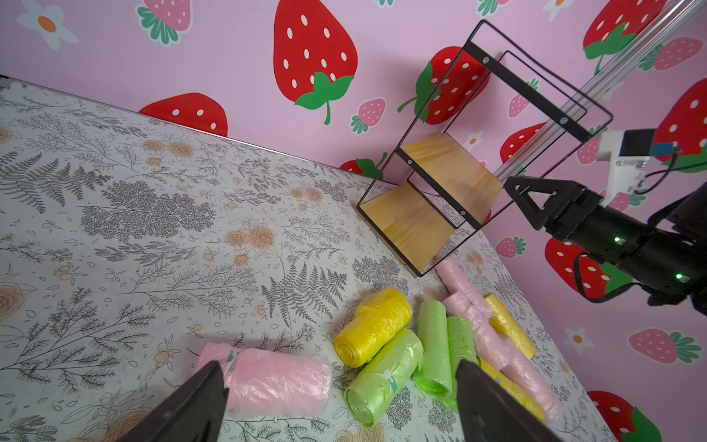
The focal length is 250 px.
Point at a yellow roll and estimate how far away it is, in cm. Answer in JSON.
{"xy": [384, 312], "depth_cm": 38.6}
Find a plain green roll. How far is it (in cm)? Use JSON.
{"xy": [381, 379], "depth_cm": 32.2}
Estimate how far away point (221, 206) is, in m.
0.42
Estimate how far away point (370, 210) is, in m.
0.58
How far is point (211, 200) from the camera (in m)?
0.42
